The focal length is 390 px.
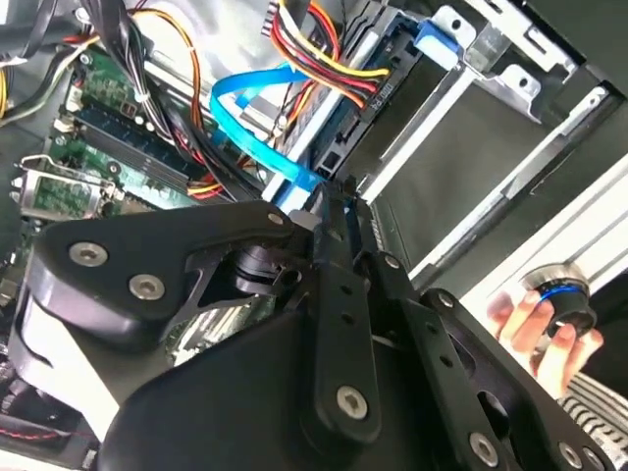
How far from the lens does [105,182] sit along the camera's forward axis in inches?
12.80

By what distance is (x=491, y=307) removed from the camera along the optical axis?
1.414 ft

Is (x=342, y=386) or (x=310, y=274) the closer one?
(x=342, y=386)

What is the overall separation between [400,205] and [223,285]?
0.208 m

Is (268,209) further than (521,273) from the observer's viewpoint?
No

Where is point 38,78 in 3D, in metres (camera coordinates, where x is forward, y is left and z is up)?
(0.291, 0.206, 0.117)

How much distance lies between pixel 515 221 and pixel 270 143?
159 mm

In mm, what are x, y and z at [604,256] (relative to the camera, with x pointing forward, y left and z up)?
(393, -299, -23)

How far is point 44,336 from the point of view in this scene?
2.68 inches

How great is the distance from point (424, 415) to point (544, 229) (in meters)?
0.368

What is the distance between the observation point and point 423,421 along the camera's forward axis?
0.241 ft

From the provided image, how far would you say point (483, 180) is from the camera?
0.210 metres

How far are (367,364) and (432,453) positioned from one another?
1.9cm

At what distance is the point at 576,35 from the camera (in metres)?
0.127

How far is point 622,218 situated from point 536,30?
1.079 ft

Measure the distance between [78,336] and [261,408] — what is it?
0.033 meters

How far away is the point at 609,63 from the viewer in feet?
0.432

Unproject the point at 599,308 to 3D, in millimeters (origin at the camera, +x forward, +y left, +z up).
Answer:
(674, -502, -131)

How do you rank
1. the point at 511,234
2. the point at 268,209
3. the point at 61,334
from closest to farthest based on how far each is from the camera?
the point at 61,334 < the point at 268,209 < the point at 511,234

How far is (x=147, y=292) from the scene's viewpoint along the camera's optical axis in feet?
0.226

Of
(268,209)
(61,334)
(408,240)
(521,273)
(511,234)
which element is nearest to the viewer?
(61,334)

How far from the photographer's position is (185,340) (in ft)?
1.099

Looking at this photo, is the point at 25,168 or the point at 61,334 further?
the point at 25,168
